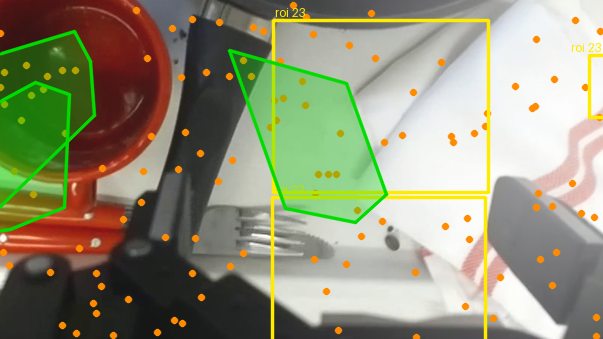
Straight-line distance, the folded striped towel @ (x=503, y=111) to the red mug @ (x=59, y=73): 24.4 cm.
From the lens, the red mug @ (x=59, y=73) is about 29.4 cm away.
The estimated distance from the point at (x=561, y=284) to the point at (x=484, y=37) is 19.3 cm.
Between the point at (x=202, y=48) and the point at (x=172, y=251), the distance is 16.0 cm.
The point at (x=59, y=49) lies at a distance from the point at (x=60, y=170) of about 9.3 cm.
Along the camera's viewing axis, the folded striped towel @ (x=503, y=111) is 30.7 cm out.
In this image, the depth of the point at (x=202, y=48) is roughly 25.5 cm.
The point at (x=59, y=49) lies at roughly 29.0 cm from the camera.
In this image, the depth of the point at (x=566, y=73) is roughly 30.3 cm.
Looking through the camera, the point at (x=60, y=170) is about 23.3 cm away.
